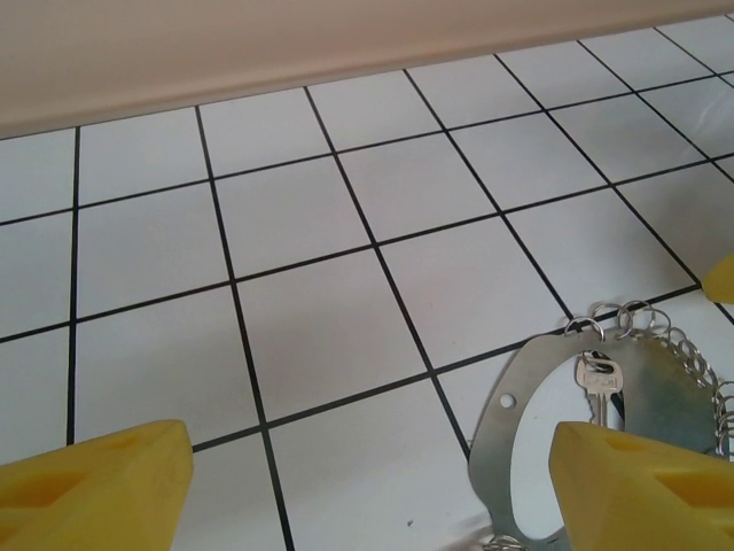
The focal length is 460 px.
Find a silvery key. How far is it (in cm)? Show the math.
Location: (596, 381)
Endpoints: (582, 389), (621, 389)
Apparent span = 621 - 582 = 39 px
Real span: about 2.3 cm
Distance from the camera = focal length * real span / apparent span = 460 * 2.3 / 39 = 27.1 cm
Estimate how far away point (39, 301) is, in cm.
28.8
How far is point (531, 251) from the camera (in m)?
0.318
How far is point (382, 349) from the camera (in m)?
0.274
